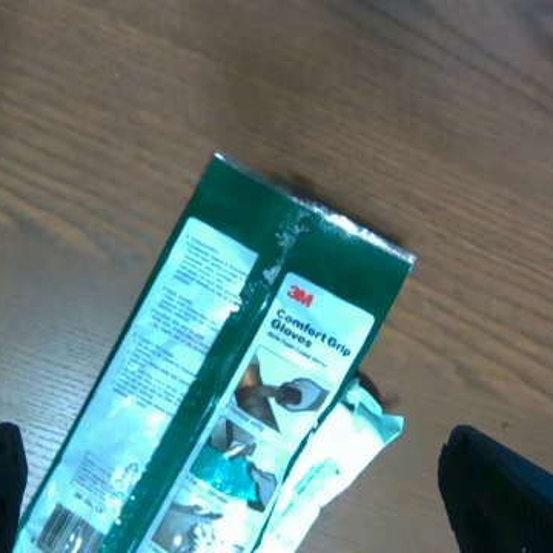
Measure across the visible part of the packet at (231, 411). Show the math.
Actual size ≈ 12.8 cm
Edges: (114, 349), (300, 447)
Size in the image = √((300 - 114)² + (447 - 349)²) = 210 px
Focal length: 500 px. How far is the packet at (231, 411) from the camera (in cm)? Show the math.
Depth = focal length · actual size / size in the image = 500 · 12.8 / 210 = 30.5 cm
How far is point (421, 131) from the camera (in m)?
0.326
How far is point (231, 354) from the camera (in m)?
0.299
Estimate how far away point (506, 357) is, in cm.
33.7
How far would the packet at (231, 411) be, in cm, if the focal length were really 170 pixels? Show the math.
Depth = focal length · actual size / size in the image = 170 · 12.8 / 210 = 10.4 cm
